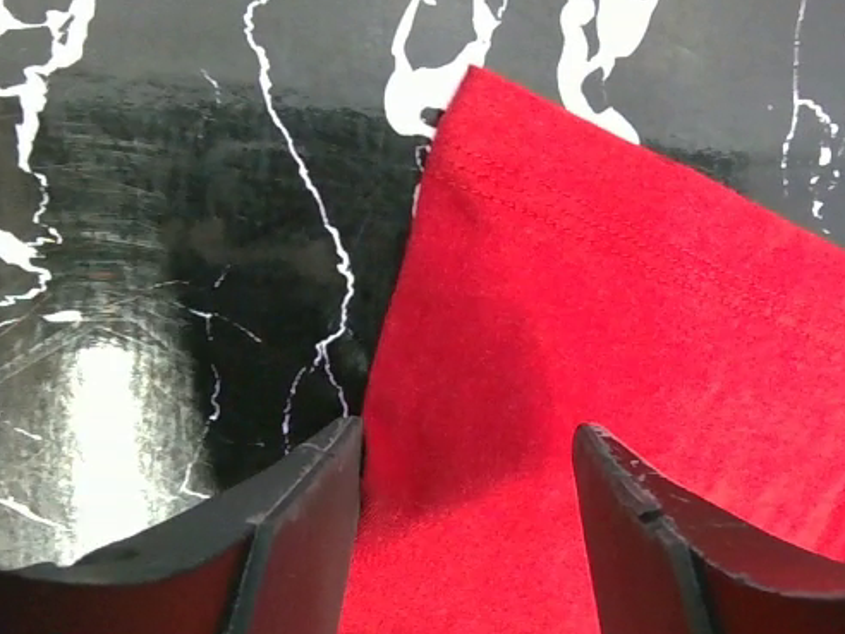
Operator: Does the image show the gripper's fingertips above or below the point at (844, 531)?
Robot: Above.
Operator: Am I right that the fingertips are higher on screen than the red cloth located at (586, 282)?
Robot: No.
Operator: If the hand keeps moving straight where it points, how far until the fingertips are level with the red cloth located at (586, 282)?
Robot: ~3.4 cm.
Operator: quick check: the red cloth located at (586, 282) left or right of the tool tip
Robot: Right.
